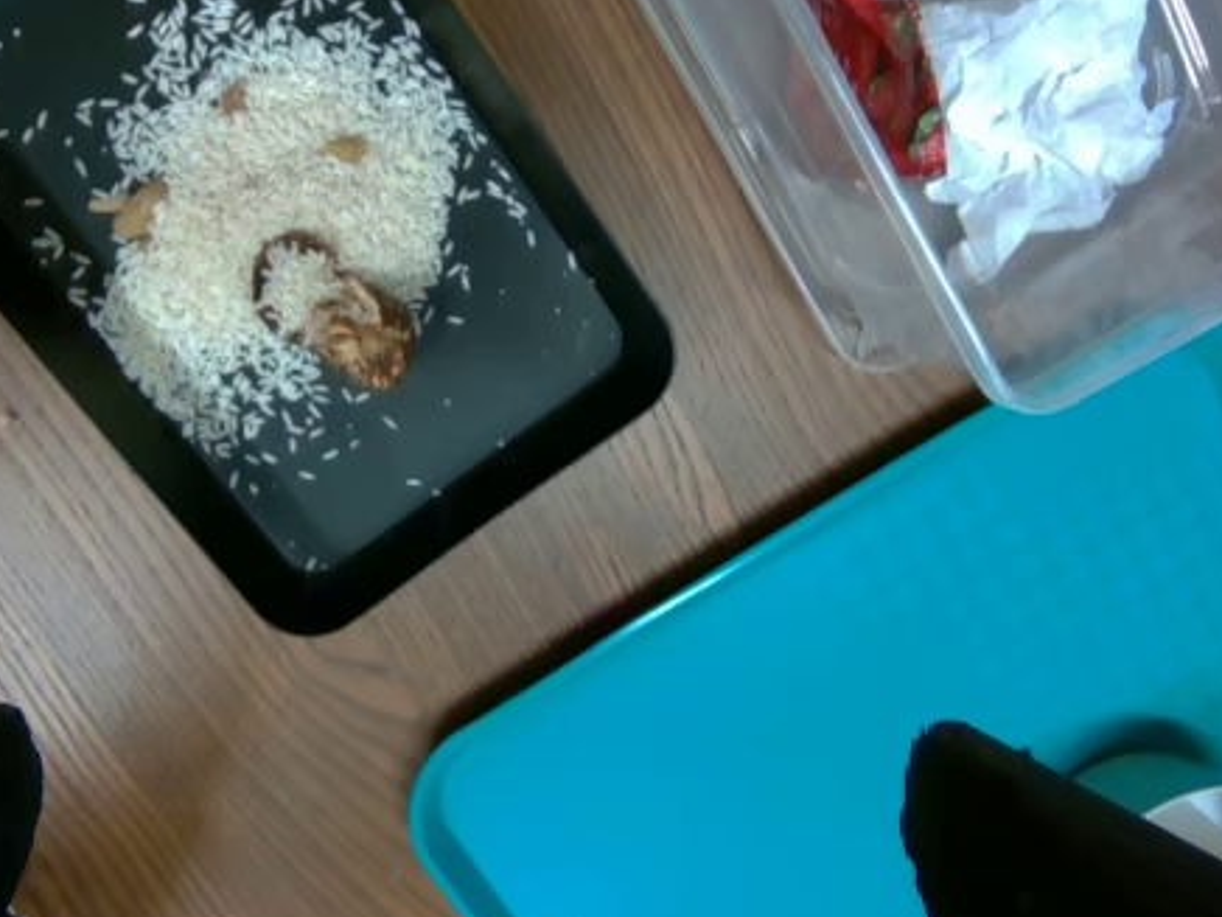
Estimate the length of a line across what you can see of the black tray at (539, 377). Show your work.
True size: about 19.8 cm
Edge pixels: (35, 348), (463, 26)
Size in pixels = sqrt((463 - 35)^2 + (348 - 26)^2) = 536 px
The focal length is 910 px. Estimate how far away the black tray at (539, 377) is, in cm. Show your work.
Distance from the camera = focal length * true size / size in pixels = 910 * 19.8 / 536 = 33.6 cm
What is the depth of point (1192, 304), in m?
0.27
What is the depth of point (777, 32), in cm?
31.9
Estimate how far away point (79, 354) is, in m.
0.34
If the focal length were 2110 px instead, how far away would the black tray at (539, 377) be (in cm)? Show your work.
Distance from the camera = focal length * true size / size in pixels = 2110 * 19.8 / 536 = 77.9 cm
